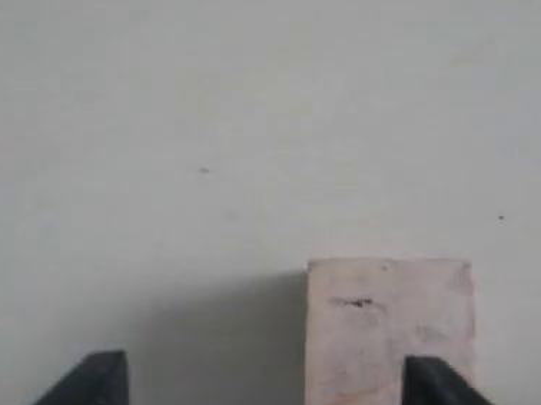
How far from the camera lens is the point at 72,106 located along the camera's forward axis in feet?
0.74

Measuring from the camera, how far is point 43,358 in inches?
8.35

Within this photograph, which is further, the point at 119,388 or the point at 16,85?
the point at 16,85

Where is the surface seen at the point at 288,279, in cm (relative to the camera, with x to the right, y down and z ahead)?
(0.5, 2.3, 20.9)

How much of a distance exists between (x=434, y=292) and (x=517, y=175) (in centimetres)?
6.1

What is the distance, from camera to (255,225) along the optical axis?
0.21 m

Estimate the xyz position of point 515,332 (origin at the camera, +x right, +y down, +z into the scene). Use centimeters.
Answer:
(6.9, 3.7, 20.0)

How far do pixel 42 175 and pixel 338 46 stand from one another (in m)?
0.10

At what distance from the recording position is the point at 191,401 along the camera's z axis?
8.09 inches

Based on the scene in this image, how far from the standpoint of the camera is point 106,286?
214 millimetres

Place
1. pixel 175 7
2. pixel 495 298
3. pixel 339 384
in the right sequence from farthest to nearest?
pixel 175 7, pixel 495 298, pixel 339 384

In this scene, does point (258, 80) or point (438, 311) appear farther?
point (258, 80)

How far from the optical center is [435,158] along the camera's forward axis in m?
0.21

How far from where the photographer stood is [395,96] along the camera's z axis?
21.6 centimetres

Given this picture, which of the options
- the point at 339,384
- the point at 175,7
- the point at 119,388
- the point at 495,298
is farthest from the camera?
the point at 175,7

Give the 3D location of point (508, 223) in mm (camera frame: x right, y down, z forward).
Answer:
(69, 6, 205)

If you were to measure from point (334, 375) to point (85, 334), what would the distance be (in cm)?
8.5

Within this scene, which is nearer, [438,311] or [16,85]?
[438,311]

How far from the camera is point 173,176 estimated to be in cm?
21.8

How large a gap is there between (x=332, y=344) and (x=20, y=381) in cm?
10.3

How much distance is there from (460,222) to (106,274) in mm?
107

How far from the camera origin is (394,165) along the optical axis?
0.695 feet

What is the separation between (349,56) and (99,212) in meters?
0.09
